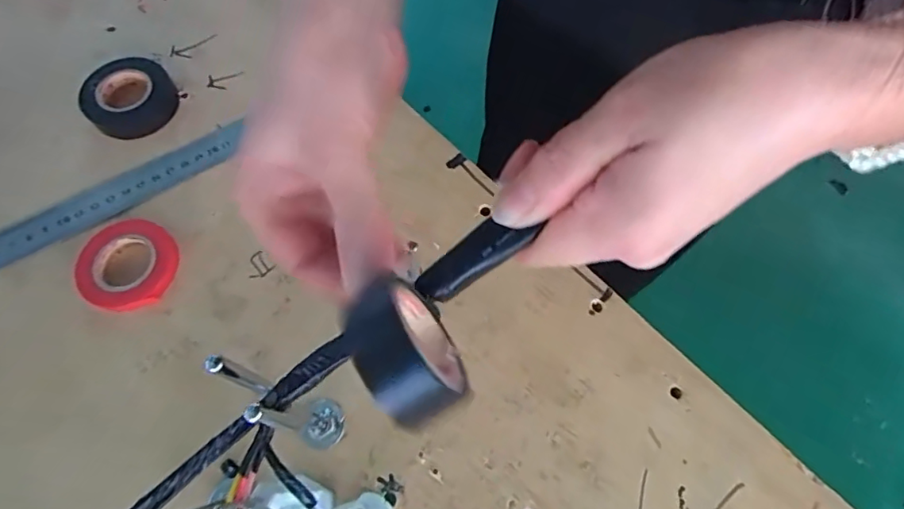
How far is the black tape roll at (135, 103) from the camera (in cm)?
39.1
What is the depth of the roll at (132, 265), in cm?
34.1
